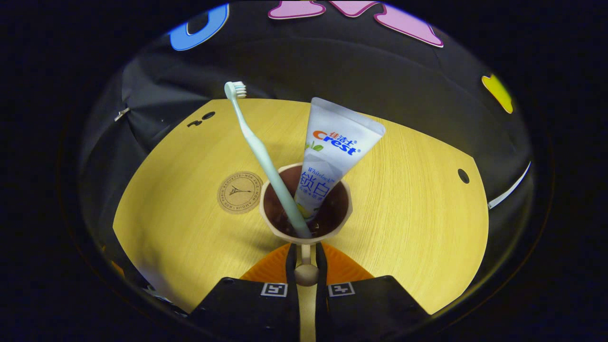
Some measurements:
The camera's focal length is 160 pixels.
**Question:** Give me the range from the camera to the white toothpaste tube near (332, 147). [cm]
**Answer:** 10cm

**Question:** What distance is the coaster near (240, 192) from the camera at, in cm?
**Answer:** 26cm

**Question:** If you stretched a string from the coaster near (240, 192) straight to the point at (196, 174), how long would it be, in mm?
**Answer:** 139mm

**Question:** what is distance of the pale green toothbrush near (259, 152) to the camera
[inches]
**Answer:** 5in

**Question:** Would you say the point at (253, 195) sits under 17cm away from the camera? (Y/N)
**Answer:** N

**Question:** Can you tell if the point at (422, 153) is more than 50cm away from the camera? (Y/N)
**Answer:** N

